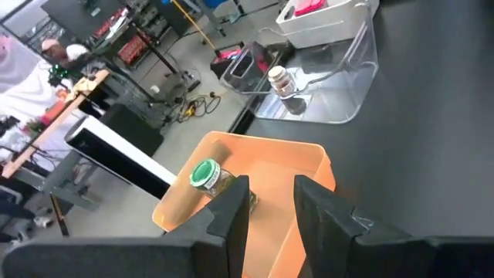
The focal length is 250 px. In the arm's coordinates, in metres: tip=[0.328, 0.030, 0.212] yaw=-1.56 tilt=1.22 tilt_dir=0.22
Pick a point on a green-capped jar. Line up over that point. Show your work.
Green-capped jar: pixel (211, 178)
Spot straight below the gripper: below the image
Gap right in the image ≈ -0.136 m
Gap up in the image ≈ 0.137 m
Image right, in the arm's axes = (cos(yaw), sin(yaw)) = (cos(-1.56), sin(-1.56)) = (0.011, -1.000)
Image up, in the arm's axes = (-sin(yaw), cos(yaw)) = (1.000, 0.011)
Move = gap right × image right + gap up × image up = -0.136 × (0.011, -1.000) + 0.137 × (1.000, 0.011) = (0.136, 0.138) m
New position = tip + move = (0.328, 0.030) + (0.136, 0.138) = (0.464, 0.168) m
Length of the move = √(0.136² + 0.138²) = 0.194 m
Lined up before moving (within 0.02 m)? 0.194 ≥ 0.02, so no
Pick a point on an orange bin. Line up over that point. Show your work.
Orange bin: pixel (270, 159)
Spot straight below the gripper: below the image
Gap right in the image ≈ -0.089 m
Gap up in the image ≈ 0.217 m
Image right, in the arm's axes = (cos(yaw), sin(yaw)) = (cos(-1.56), sin(-1.56)) = (0.011, -1.000)
Image up, in the arm's axes = (-sin(yaw), cos(yaw)) = (1.000, 0.011)
Move = gap right × image right + gap up × image up = -0.089 × (0.011, -1.000) + 0.217 × (1.000, 0.011) = (0.216, 0.091) m
New position = tip + move = (0.328, 0.030) + (0.216, 0.091) = (0.544, 0.121) m
Length of the move = √(0.216² + 0.091²) = 0.234 m
Lined up before moving (within 0.02 m)? 0.234 ≥ 0.02, so no
